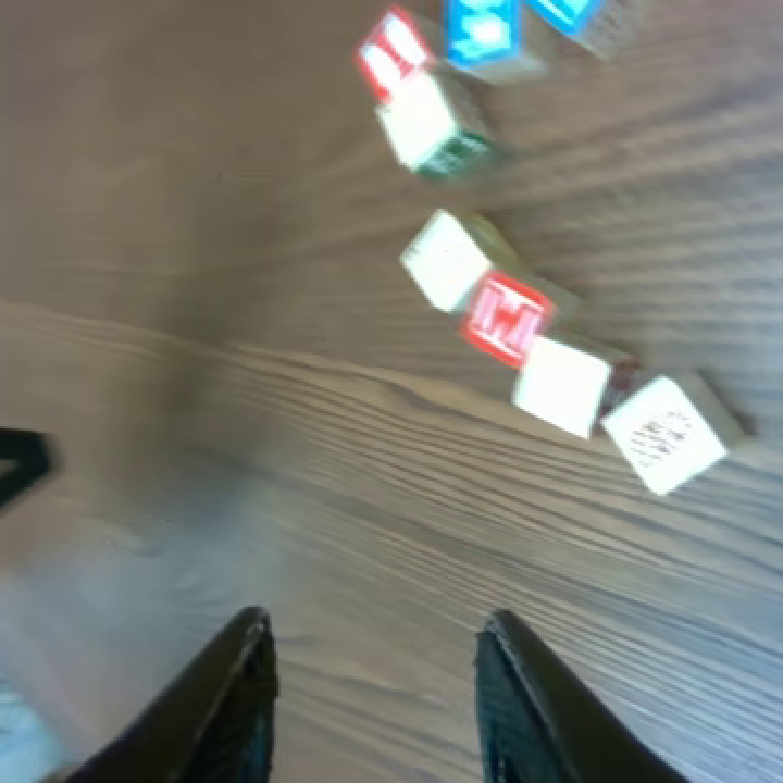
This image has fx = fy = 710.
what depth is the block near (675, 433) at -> 23.1 centimetres
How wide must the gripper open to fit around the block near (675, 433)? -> 3.6 centimetres
